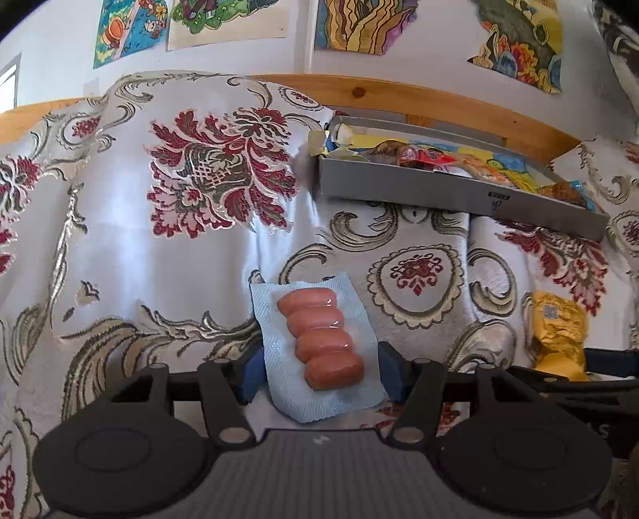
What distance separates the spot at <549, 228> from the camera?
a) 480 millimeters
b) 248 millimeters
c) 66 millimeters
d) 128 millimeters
b
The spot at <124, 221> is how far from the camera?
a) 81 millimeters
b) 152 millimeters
b
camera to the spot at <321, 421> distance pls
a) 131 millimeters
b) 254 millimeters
a
